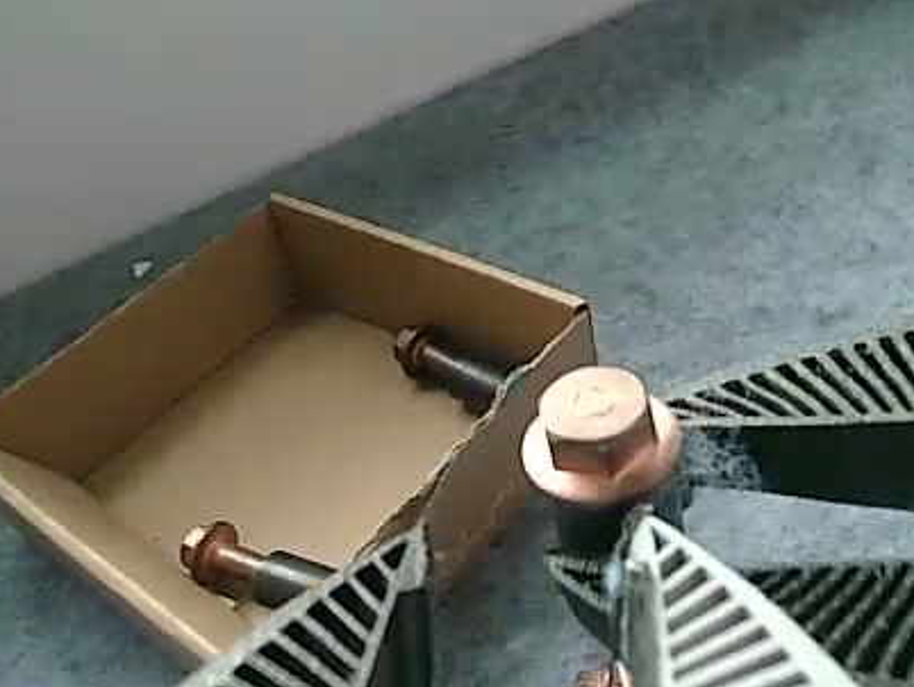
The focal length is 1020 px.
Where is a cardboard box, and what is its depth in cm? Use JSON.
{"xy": [244, 396], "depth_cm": 37.6}
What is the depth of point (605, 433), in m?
0.125
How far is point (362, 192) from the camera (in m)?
0.466
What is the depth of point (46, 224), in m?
0.482
